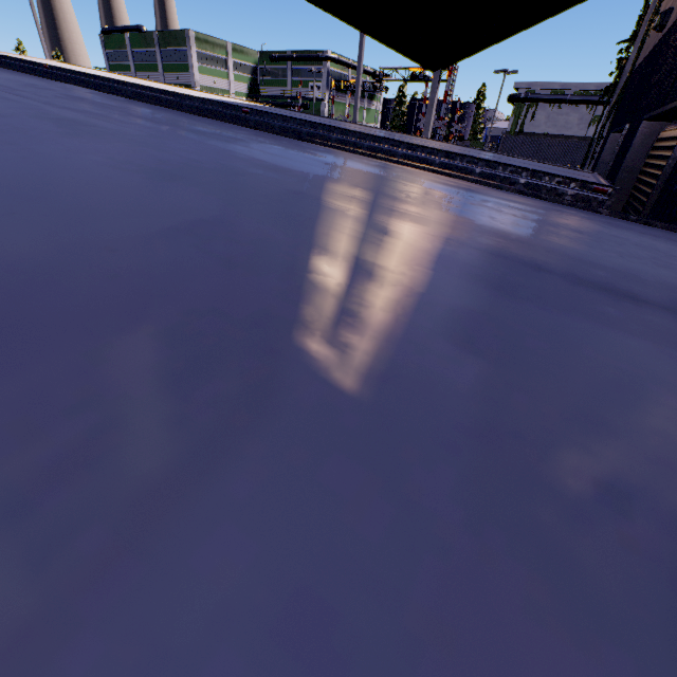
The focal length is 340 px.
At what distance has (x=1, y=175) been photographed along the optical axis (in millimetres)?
737

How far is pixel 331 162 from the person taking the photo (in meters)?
1.71

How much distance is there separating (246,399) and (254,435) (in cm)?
4

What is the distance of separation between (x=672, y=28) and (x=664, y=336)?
902cm

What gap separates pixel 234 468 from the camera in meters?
0.26

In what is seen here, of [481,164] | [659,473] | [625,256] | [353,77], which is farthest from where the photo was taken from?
[353,77]

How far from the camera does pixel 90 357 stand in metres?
0.33

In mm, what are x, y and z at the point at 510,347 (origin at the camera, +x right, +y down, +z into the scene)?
(239, 13, 471)

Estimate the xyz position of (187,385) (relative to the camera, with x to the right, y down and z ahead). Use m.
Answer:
(-0.14, 0.04, 0.32)

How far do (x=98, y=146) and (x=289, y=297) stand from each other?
1.15m

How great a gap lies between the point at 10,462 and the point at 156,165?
1071 mm

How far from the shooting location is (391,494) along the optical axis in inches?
10.2

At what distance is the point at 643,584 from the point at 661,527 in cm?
7

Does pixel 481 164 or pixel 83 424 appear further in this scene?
pixel 481 164

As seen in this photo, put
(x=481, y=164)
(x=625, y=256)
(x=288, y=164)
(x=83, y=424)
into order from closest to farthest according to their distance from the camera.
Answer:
(x=83, y=424), (x=625, y=256), (x=288, y=164), (x=481, y=164)

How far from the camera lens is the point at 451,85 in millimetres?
31328

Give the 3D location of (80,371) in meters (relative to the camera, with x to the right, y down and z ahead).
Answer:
(-0.24, 0.03, 0.31)

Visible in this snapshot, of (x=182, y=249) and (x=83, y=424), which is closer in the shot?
(x=83, y=424)

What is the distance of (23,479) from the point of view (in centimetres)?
23

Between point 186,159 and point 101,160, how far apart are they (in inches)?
11.2

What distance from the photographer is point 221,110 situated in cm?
530

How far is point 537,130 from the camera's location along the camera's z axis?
47938 millimetres

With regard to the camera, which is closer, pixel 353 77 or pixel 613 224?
pixel 613 224
